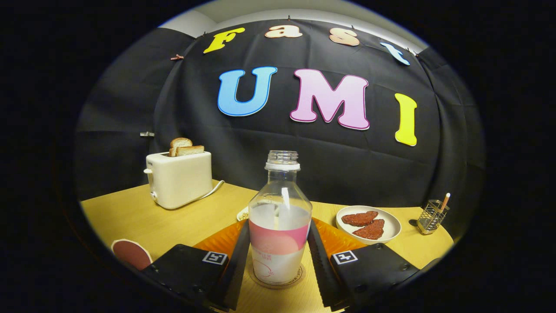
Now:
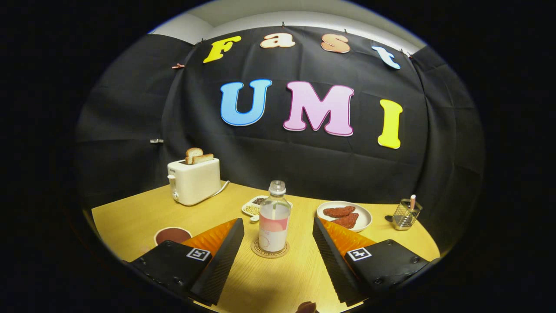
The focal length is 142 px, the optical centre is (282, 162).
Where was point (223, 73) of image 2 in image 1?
[223, 62]
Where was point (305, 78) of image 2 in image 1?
[314, 66]
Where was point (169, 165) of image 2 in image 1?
[148, 157]
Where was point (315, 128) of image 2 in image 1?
[327, 119]
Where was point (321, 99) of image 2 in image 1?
[333, 88]
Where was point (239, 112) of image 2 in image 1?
[238, 101]
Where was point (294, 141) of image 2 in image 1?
[302, 135]
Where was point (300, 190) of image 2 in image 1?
[310, 192]
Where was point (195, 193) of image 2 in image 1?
[178, 194]
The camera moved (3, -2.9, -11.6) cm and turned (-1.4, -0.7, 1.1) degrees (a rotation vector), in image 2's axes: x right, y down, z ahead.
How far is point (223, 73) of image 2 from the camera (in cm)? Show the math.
Same point in image 1: (223, 62)
Lens distortion: too large to triangulate
Estimated depth: about 68.9 cm
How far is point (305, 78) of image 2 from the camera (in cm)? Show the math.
Same point in image 1: (314, 66)
Lens distortion: too large to triangulate
Estimated depth: about 60.5 cm
